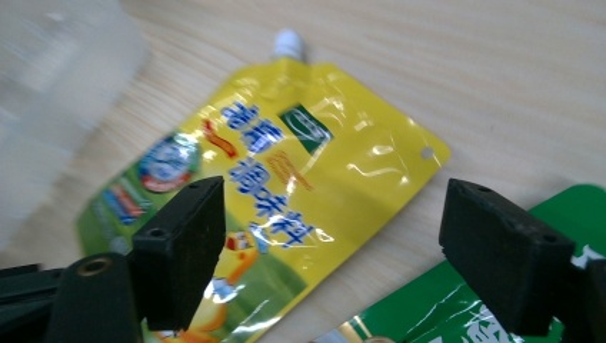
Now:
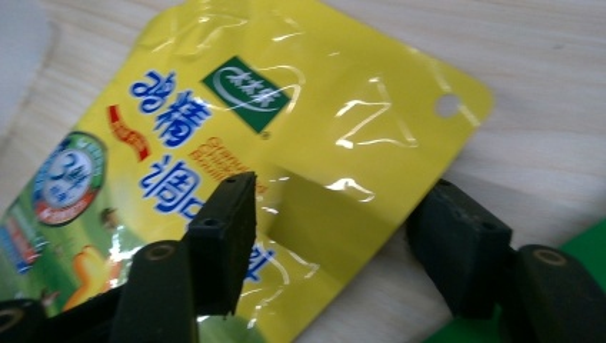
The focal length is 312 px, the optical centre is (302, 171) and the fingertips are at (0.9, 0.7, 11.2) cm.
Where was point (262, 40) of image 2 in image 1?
[317, 97]
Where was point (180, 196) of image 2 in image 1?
[255, 184]
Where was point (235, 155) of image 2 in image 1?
[293, 164]
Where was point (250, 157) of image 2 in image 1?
[303, 167]
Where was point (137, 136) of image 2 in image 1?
[227, 142]
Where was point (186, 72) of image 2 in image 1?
[266, 107]
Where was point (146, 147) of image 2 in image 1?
[233, 150]
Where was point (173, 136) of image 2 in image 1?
[254, 146]
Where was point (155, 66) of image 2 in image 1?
[241, 99]
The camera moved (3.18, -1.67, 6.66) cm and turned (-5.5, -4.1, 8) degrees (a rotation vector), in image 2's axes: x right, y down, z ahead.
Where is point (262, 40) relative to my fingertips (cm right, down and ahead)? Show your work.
Match in image 1: (317, 97)
Lens distortion: small
Corrected for the turn = (317, 97) rotated by (5.5, 4.1, -8) degrees = (327, 61)
Parallax in x = 327 - 262 = 65 px
Pixels from centre = 327 - 302 = 25 px
Depth = (focal length · move right - pixels from centre · move ahead) / parallax = (312 · 3.18 - 25 · 6.66) / 65 = (992.16 - 166.5) / 65 = 825.66 / 65 = 12.7 cm
Right of the camera = (x - centre x) · depth / focal length = (262 - 302) · 12.7 / 312 = -1.6 cm
Down from the camera = (y - centre y) · depth / focal length = (40 - 171) · 12.7 / 312 = -5.3 cm
From the fingertips = (right, down, depth) - fingertips = (-1.6, -5.3, 12.7) - (0.9, 0.7, 11.2) = (-2.5, -6.0, 1.5) cm
Would the fingertips close on that exact spot? no
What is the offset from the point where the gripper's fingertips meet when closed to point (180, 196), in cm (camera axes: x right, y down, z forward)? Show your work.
Match in image 1: (255, 184)
Lens distortion: small
Corrected for the turn = (255, 184) rotated by (5.5, 4.1, -8) degrees = (278, 159)
Parallax in x = 278 - 180 = 98 px
Pixels from centre = 278 - 302 = -24 px
Depth = (focal length · move right - pixels from centre · move ahead) / parallax = (312 · 3.18 - (-24) · 6.66) / 98 = (992.16 - (-159.84)) / 98 = 1152 / 98 = 11.8 cm
Right of the camera = (x - centre x) · depth / focal length = (180 - 302) · 11.8 / 312 = -4.6 cm
Down from the camera = (y - centre y) · depth / focal length = (196 - 171) · 11.8 / 312 = 0.9 cm
From the fingertips = (right, down, depth) - fingertips = (-4.6, 0.9, 11.8) - (0.9, 0.7, 11.2) = (-5.5, 0.2, 0.6) cm
Would the fingertips close on that exact spot? no
